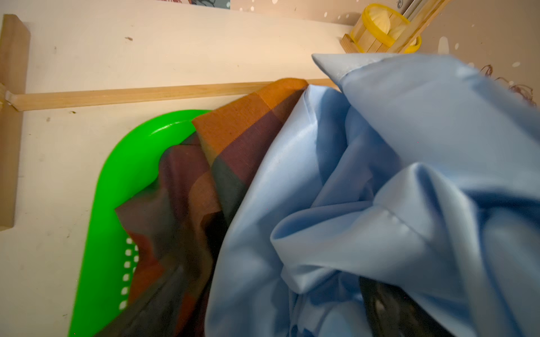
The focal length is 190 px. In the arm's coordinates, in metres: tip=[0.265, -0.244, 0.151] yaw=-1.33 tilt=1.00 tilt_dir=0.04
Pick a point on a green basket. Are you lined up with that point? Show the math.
Green basket: at (130, 167)
Where the gripper would land, going straight down: (233, 274)
Error right in the image ≈ -0.097 m
Error up in the image ≈ 0.069 m
Image right, in the arm's axes = (cos(yaw), sin(yaw)) = (cos(-1.33), sin(-1.33)) = (0.238, -0.971)
Image up, in the arm's axes = (-sin(yaw), cos(yaw)) = (0.971, 0.238)
Move = error right × image right + error up × image up = -0.097 × (0.238, -0.971) + 0.069 × (0.971, 0.238) = (0.044, 0.111) m
Goal = tip + move = (0.265, -0.244) + (0.044, 0.111) = (0.309, -0.133) m
Length of the move = √(0.044² + 0.111²) = 0.119 m
Lined up (within 0.02 m)? 0.119 ≥ 0.02, so no
